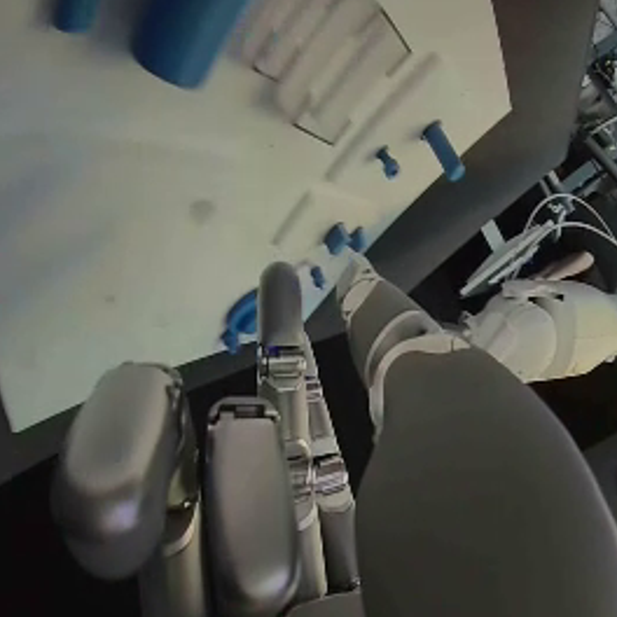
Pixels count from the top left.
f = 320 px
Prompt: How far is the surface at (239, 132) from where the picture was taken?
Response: The photo places the surface at (239, 132) at a depth of 17.5 centimetres.

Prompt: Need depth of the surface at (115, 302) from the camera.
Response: From the lens, the surface at (115, 302) is about 21.1 centimetres away.

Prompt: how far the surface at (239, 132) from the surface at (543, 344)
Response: The distance of the surface at (239, 132) from the surface at (543, 344) is about 34.5 centimetres.

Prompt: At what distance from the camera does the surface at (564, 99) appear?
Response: The surface at (564, 99) sits 30.9 centimetres from the camera.

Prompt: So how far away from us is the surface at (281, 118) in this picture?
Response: The camera depth at the surface at (281, 118) is 18.4 centimetres.

